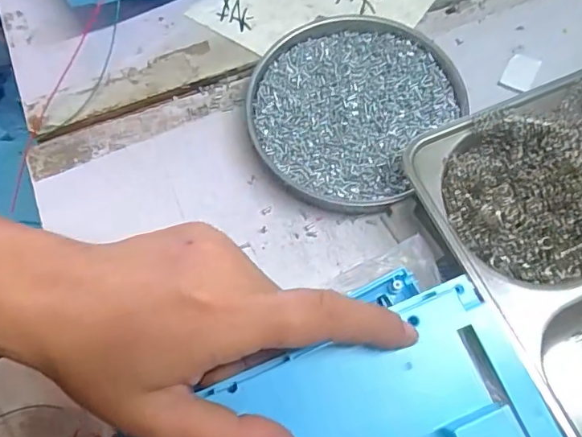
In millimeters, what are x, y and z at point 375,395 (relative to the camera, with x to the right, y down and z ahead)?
(35, 73, 211)

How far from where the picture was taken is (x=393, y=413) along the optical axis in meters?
0.209

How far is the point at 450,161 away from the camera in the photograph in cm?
29.2

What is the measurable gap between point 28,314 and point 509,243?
234mm

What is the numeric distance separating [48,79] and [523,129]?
31.1cm

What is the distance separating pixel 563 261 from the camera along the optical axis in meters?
0.276

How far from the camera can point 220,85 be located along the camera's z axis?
359 mm

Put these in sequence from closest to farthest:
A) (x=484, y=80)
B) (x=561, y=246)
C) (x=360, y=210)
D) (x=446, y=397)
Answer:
(x=446, y=397)
(x=561, y=246)
(x=360, y=210)
(x=484, y=80)

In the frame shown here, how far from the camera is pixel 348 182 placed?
322 mm

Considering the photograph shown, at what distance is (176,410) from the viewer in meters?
0.187

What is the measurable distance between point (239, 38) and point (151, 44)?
63 mm

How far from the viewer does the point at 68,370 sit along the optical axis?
190 millimetres

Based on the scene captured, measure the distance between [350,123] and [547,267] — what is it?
0.146 m

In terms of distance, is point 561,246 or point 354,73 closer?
point 561,246

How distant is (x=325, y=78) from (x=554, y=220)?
169 mm

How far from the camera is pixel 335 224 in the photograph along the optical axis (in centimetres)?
32.1

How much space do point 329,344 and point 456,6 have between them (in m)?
0.288

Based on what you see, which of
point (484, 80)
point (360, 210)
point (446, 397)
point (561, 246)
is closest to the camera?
point (446, 397)

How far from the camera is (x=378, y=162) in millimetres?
324

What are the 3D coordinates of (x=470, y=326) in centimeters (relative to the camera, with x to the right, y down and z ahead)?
(7.6, 4.6, 21.9)

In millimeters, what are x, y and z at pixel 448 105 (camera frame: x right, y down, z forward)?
(101, -72, 330)

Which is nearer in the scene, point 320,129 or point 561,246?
point 561,246

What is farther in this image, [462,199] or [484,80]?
[484,80]
